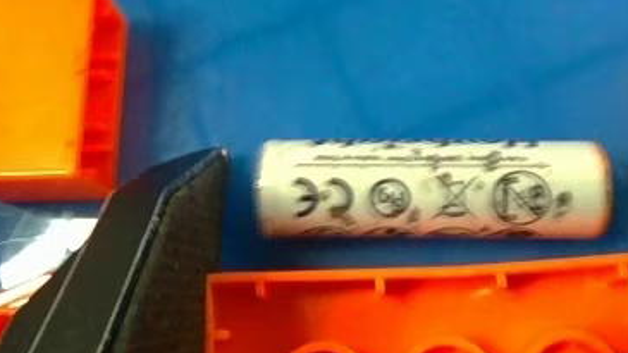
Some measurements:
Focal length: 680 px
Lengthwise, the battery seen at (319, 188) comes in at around 52 millimeters.
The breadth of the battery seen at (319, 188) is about 14 millimeters.
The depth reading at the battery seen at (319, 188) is 99 millimeters.
